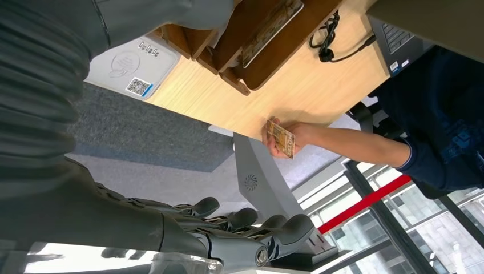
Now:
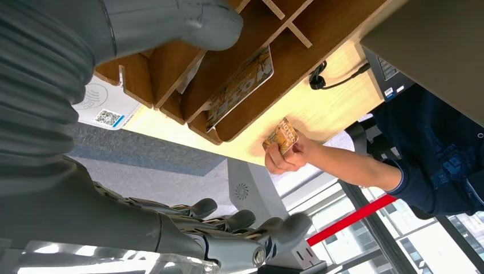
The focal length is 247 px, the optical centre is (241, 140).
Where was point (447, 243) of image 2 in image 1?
[457, 232]
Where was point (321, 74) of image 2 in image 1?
[329, 47]
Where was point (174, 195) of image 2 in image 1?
[183, 192]
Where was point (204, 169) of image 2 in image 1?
[211, 165]
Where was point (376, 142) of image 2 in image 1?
[382, 125]
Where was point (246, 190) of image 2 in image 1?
[255, 181]
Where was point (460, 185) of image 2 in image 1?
[471, 158]
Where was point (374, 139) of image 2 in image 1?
[379, 123]
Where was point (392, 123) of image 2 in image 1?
[398, 104]
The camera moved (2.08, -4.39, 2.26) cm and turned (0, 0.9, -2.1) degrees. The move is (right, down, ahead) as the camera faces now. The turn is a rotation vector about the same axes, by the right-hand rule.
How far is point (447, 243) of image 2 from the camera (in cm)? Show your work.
In image 1: (457, 232)
Lens distortion: small
With the camera's turn undone = (457, 232) rotated by (0, -0.9, 2.1) degrees = (447, 238)
Shift in y = 238 - 243 = -5 px, too small to triangulate
Estimated depth: about 261.3 cm
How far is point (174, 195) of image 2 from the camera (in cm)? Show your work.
In image 1: (183, 192)
Lens distortion: small
With the camera's turn undone = (183, 192) rotated by (0, -0.9, 2.1) degrees = (177, 190)
Shift in y = 190 - 195 = -5 px, too small to triangulate
Estimated depth: about 242.9 cm
